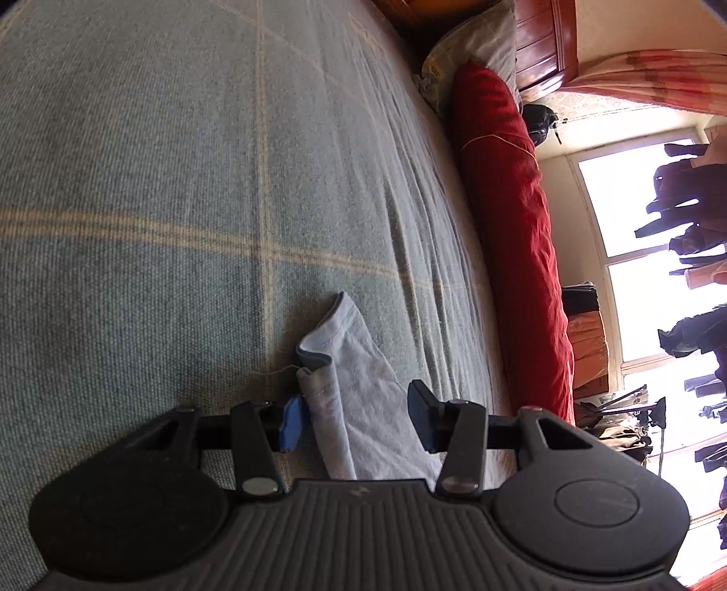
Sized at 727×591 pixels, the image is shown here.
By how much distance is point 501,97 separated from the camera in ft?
2.037

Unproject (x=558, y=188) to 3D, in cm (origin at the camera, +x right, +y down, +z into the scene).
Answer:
(138.7, -82.5, 197.5)

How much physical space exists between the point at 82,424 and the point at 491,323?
53.6 cm

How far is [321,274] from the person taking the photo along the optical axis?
0.559 ft

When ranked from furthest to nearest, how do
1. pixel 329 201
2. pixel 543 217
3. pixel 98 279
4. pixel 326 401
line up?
pixel 543 217 → pixel 329 201 → pixel 326 401 → pixel 98 279

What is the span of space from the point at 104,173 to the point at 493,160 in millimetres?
676

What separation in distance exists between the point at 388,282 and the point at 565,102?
69.38 inches

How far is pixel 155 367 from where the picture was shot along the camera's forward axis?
9.1 centimetres

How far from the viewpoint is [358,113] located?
249 millimetres

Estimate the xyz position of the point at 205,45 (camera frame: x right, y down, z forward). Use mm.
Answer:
(-78, -131, 119)

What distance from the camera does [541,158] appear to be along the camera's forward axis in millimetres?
1994

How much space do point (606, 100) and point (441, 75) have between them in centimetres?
141.0

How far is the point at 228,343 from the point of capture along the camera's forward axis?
11.7 cm

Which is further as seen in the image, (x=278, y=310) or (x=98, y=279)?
(x=278, y=310)

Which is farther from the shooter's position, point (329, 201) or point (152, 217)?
point (329, 201)

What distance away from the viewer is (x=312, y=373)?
0.431ft

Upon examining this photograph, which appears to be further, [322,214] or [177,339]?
[322,214]

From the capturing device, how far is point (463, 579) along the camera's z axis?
0.035 m

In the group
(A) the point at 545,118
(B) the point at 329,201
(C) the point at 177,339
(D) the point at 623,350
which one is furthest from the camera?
(D) the point at 623,350

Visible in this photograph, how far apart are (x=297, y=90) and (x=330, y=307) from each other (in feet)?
0.464

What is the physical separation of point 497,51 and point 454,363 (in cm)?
80.9

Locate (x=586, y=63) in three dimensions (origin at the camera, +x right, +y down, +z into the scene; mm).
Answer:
(901, -967, 850)

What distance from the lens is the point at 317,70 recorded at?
0.210 m
